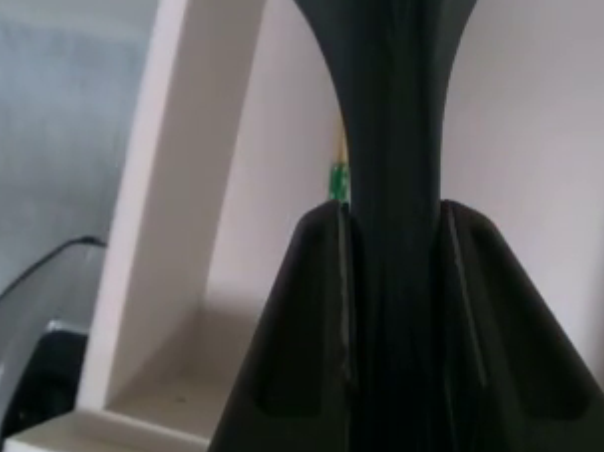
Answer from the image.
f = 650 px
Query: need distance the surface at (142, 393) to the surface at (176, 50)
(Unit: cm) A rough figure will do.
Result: Measured point to point, the surface at (142, 393) and the surface at (176, 50) are 23 centimeters apart.
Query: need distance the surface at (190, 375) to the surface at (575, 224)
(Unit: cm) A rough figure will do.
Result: Measured point to point, the surface at (190, 375) and the surface at (575, 224) are 32 centimeters apart.
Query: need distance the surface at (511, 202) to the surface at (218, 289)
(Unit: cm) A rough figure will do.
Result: Measured point to point, the surface at (511, 202) and the surface at (218, 289) are 24 centimeters apart.
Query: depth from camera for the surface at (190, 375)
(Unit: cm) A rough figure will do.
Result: The estimated depth of the surface at (190, 375) from the camera is 52 centimeters.
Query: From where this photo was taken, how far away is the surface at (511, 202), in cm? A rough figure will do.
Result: Looking through the camera, the surface at (511, 202) is about 48 centimeters away.
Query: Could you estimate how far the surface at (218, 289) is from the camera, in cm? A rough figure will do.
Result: The surface at (218, 289) has a depth from the camera of 53 centimeters.
